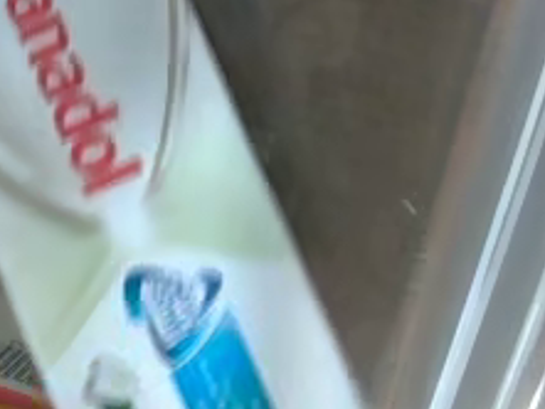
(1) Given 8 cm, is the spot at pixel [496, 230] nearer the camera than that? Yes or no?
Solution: No
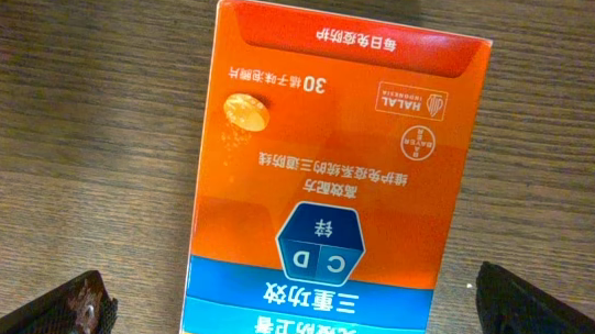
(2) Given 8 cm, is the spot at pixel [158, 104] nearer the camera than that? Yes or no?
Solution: No
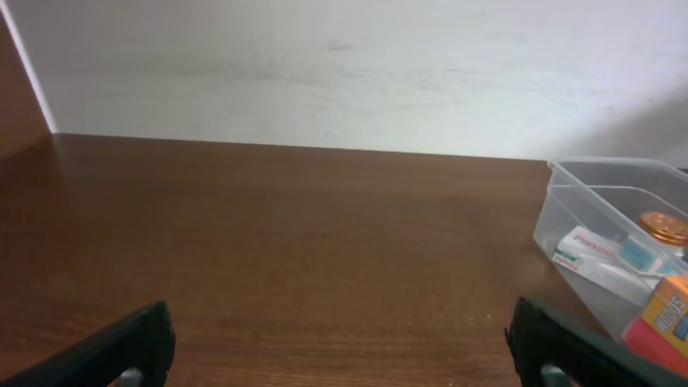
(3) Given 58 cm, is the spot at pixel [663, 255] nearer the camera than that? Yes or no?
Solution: Yes
